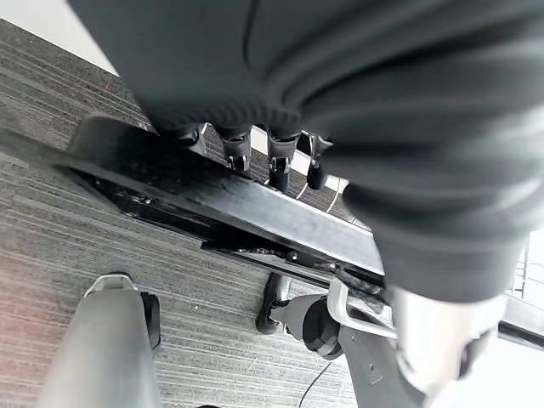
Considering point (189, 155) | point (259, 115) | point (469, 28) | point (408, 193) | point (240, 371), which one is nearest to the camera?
point (469, 28)

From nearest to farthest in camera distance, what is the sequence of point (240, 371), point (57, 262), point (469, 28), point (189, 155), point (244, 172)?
1. point (469, 28)
2. point (189, 155)
3. point (244, 172)
4. point (57, 262)
5. point (240, 371)

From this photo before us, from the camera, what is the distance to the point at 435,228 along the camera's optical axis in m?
0.063

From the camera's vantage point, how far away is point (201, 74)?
0.204ft

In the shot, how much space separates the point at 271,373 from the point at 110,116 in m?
0.771

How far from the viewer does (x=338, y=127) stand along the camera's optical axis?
0.061 m

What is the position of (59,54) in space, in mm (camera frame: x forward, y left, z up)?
(544, 444, 337)

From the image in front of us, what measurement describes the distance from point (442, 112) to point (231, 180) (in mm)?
81

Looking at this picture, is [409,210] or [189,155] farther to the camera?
[189,155]

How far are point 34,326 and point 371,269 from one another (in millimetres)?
714

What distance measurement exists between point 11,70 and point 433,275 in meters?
0.780

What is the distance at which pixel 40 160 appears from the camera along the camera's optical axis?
0.108 meters

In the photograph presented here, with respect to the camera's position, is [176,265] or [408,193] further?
[176,265]

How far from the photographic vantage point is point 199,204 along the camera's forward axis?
10.8cm

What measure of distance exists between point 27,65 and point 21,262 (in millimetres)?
394

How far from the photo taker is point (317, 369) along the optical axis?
81.8cm

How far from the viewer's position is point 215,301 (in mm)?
688

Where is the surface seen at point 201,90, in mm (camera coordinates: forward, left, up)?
(69, 19, 33)

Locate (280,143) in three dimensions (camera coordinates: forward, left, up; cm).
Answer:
(14.1, -0.2, 4.0)

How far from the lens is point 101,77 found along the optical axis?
1.878ft

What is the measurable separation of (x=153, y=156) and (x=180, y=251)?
585 mm

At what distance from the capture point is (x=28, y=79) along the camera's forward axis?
52.8 cm

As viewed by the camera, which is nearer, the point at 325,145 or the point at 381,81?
the point at 381,81
